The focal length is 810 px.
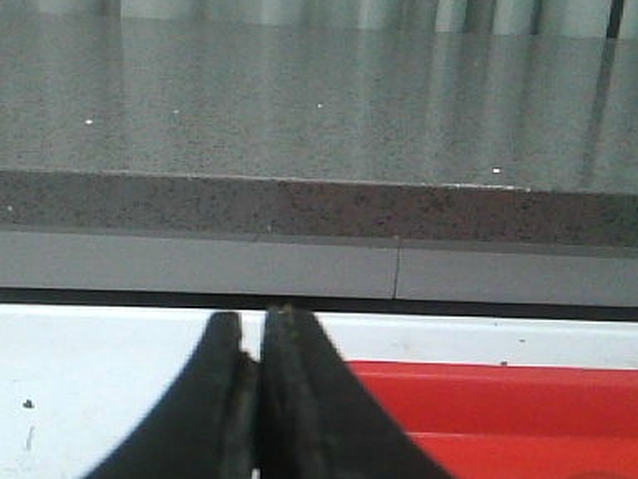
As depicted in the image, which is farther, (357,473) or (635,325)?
(635,325)

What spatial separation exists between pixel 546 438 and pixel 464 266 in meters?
0.146

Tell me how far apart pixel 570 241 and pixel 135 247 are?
28.8 cm

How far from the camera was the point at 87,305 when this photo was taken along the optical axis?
0.553 m

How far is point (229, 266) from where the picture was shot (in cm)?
54.8

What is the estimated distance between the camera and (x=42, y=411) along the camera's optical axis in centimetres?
43.6

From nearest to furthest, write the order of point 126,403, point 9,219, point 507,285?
point 126,403
point 9,219
point 507,285

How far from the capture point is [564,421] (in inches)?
17.55

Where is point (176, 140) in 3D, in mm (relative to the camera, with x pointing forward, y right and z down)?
(578, -103, -72)

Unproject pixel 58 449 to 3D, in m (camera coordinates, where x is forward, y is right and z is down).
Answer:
(0.409, -0.130, 0.105)

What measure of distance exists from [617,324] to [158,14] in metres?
0.734

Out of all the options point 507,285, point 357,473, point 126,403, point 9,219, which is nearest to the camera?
point 357,473

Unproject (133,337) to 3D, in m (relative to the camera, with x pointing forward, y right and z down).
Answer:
(0.514, -0.118, 0.062)

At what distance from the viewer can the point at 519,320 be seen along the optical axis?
0.574 metres

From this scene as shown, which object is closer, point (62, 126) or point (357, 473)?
point (357, 473)

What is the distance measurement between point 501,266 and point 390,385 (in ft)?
0.531

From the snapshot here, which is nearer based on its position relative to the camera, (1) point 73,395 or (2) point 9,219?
(1) point 73,395

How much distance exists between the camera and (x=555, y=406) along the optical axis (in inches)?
17.53

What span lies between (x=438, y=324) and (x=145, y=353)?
197 mm

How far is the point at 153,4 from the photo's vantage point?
105.7 centimetres

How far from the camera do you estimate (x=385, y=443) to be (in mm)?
84

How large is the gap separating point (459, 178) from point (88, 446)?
0.928ft

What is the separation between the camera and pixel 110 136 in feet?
1.875
